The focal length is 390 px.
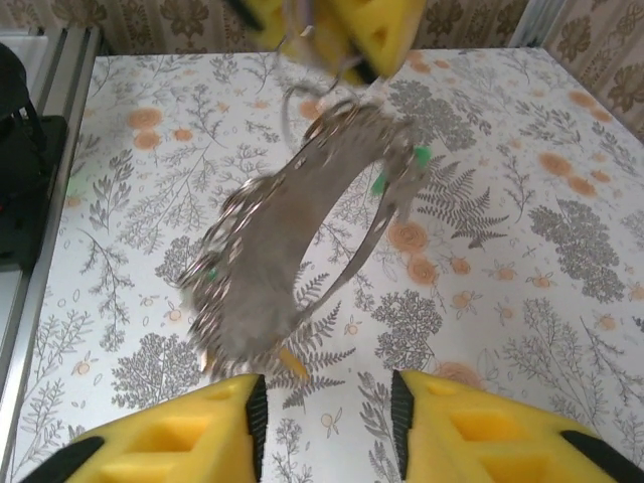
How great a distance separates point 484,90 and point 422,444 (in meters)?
0.60

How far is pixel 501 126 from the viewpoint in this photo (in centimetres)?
51.6

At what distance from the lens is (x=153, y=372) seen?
0.29 meters

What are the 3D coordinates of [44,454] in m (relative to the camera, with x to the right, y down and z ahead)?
(-0.180, 0.137, 0.250)

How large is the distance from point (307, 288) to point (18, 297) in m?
0.23

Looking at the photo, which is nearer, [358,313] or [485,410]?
[485,410]

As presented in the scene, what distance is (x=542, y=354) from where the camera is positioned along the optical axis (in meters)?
0.33

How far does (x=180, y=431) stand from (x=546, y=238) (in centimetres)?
42.1

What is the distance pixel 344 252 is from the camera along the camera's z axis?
1.210 ft

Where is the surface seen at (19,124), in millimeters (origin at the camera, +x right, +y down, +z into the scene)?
(-263, -101, 335)

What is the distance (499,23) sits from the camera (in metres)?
0.70

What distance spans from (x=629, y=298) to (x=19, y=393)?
0.51 m

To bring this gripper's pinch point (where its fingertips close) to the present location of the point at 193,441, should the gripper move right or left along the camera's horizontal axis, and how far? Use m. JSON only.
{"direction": "left", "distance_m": 0.025}

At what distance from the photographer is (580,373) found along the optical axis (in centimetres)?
31.8

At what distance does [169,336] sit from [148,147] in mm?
228

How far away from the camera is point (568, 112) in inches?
21.82

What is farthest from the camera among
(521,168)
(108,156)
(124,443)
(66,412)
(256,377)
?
(521,168)

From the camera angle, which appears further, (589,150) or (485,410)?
(589,150)

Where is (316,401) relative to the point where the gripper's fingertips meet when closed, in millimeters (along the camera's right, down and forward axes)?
(-7, 82, 193)

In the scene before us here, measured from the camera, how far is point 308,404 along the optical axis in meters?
0.28

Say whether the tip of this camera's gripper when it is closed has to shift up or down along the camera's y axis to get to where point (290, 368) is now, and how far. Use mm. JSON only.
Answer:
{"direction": "down", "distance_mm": 60}

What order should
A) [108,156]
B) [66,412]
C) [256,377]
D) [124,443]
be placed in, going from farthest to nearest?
[108,156] > [66,412] > [256,377] > [124,443]

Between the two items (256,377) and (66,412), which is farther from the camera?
(66,412)

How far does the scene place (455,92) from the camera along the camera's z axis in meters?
0.56

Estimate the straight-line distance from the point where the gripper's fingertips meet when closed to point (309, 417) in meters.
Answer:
0.21

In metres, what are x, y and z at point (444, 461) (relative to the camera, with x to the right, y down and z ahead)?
(0.018, 0.033, 0.059)
